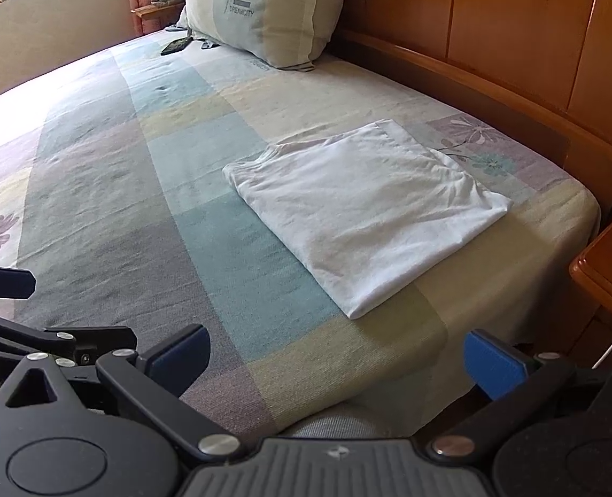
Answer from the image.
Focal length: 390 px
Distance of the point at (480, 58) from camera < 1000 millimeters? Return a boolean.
true
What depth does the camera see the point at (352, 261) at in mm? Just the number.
394
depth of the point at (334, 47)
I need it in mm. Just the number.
914
